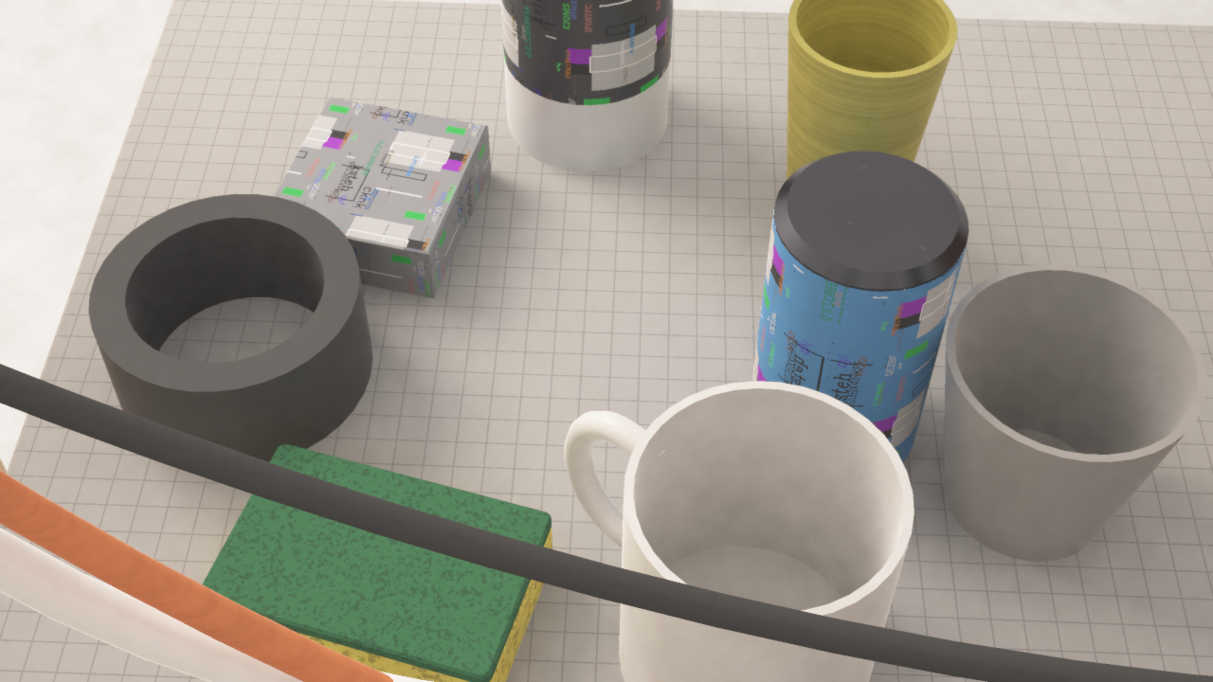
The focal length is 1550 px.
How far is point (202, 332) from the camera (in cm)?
64.8
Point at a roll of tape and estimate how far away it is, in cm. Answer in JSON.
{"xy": [217, 270], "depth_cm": 64.4}
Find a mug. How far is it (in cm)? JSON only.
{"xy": [750, 525], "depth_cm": 56.6}
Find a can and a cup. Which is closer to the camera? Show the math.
Can: at (861, 285), depth ~ 50.7 cm
Cup: at (858, 98), depth ~ 59.7 cm
Depths: 50.7 < 59.7
Closer to the camera: can
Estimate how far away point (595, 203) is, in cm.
69.9
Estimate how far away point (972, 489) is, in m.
0.560
